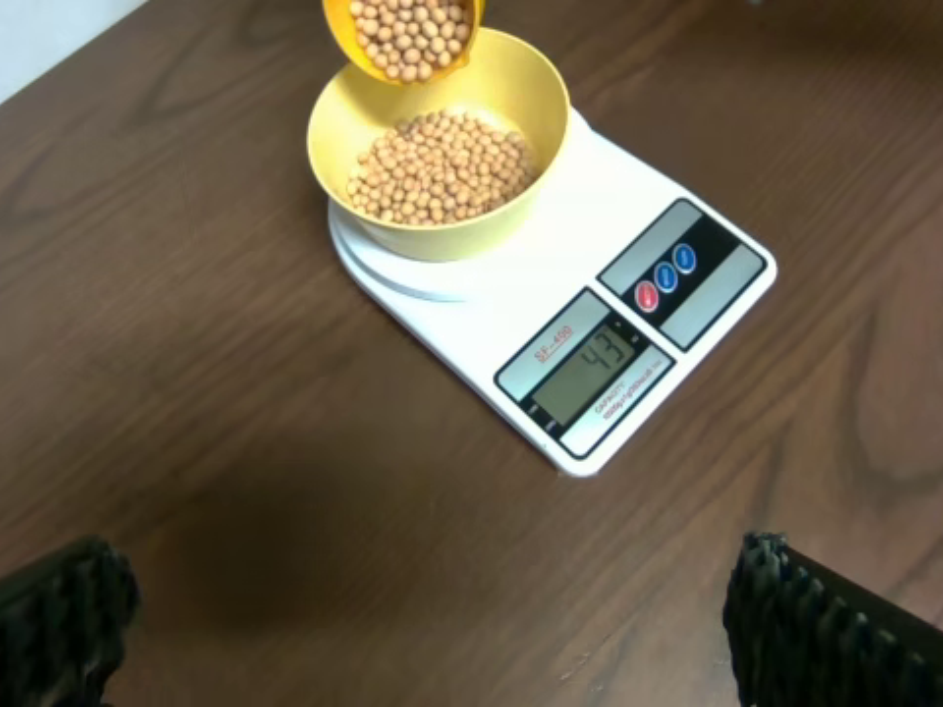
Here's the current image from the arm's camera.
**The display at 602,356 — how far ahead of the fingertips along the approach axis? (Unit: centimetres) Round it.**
approximately 20 centimetres

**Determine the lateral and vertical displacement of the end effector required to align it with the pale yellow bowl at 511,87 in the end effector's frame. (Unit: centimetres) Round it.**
right by 4 centimetres; up by 5 centimetres

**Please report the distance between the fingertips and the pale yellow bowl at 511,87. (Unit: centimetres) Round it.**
approximately 28 centimetres

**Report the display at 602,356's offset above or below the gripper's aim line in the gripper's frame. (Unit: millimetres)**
down by 59 millimetres

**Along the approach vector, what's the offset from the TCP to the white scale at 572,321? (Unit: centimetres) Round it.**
approximately 21 centimetres

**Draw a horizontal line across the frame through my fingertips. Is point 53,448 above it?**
yes

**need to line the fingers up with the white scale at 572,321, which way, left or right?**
right

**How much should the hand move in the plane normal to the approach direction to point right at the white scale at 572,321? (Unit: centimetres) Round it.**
right by 7 centimetres; down by 5 centimetres

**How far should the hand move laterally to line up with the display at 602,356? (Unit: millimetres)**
right by 78 millimetres

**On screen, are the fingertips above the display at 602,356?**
no

